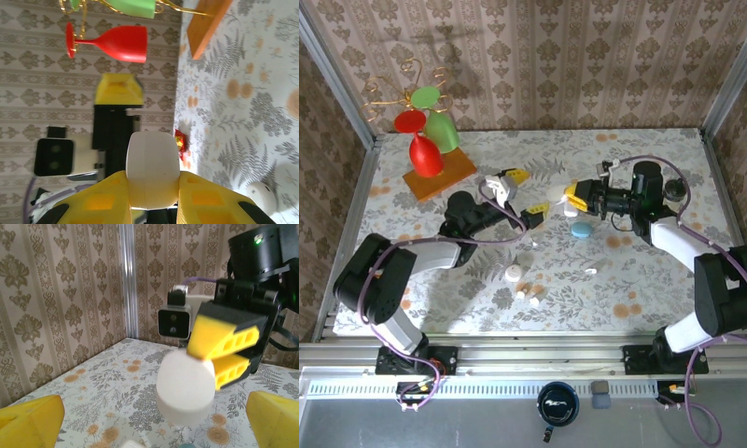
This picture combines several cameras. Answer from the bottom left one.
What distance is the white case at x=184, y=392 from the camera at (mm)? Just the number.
117
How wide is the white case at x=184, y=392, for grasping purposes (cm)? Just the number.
3.9
